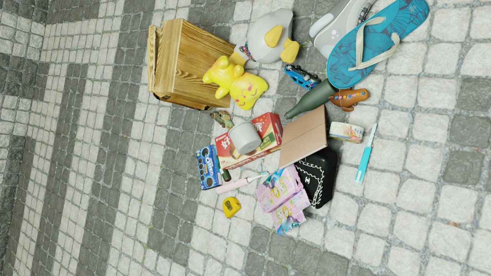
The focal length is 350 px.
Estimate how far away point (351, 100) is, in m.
0.891
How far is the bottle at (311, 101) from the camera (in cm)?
102.4
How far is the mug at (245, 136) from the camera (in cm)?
107.0
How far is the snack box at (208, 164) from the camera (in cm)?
126.0
